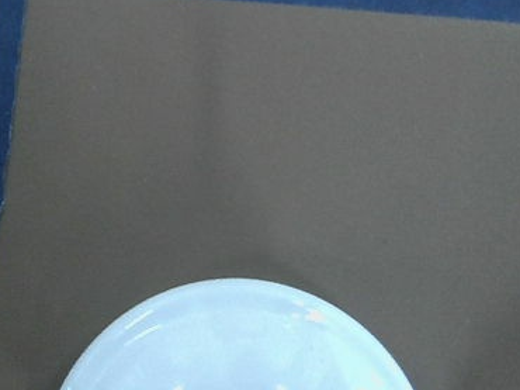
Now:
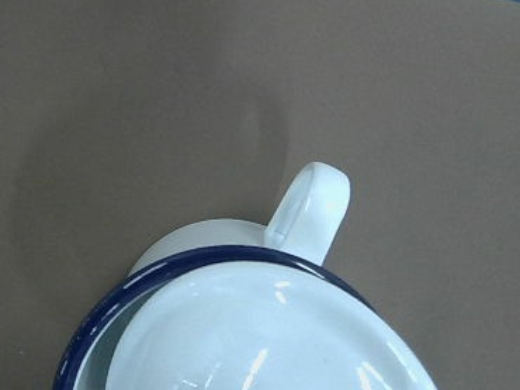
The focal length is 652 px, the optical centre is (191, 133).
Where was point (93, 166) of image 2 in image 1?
out of view
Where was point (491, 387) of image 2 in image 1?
out of view
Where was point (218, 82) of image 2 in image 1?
out of view
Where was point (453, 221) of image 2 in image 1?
out of view
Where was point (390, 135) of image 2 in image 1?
out of view
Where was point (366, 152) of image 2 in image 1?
out of view
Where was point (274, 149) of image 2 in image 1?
out of view
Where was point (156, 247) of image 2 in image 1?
out of view
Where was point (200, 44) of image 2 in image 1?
out of view
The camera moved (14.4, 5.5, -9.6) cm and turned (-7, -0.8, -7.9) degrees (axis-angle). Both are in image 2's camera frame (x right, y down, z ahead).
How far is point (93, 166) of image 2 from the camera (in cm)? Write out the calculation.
Match in image 1: out of view, so can't triangulate
Depth ≈ 29.4 cm
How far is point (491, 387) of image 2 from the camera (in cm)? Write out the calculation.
Match in image 1: out of view, so can't triangulate
Depth ≈ 29.1 cm
